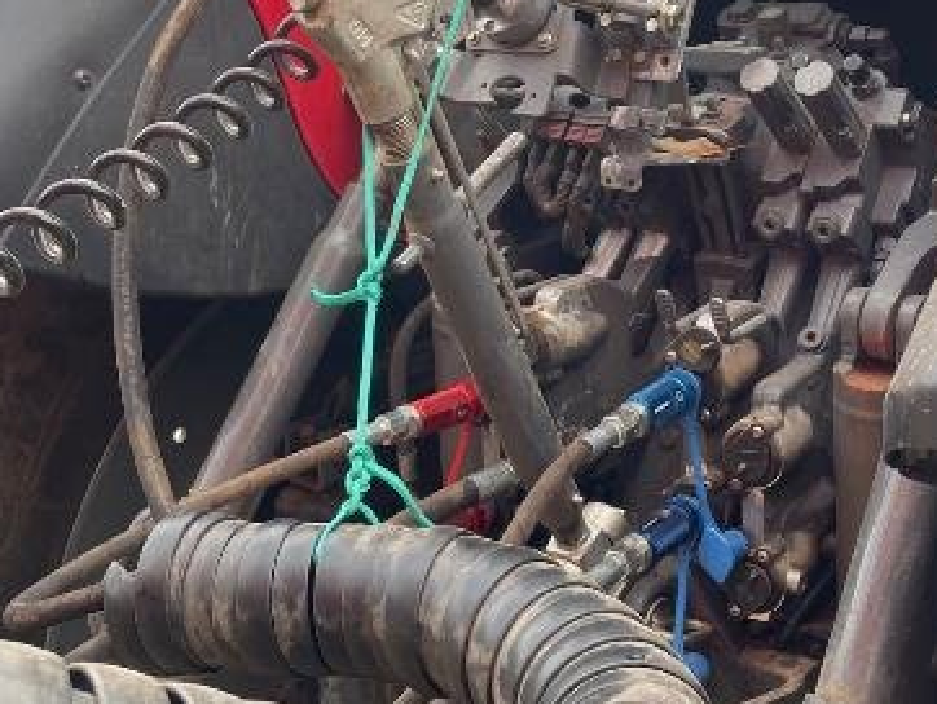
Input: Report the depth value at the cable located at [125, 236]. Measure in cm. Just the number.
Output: 244
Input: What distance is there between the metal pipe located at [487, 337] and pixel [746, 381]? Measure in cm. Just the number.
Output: 33
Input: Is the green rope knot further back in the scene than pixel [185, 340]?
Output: No
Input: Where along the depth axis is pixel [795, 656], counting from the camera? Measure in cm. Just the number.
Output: 250
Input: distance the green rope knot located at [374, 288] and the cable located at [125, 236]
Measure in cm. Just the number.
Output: 33
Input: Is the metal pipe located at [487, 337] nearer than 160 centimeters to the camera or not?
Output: No
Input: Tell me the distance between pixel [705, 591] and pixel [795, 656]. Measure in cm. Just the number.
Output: 9
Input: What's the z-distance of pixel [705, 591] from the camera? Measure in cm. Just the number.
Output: 250
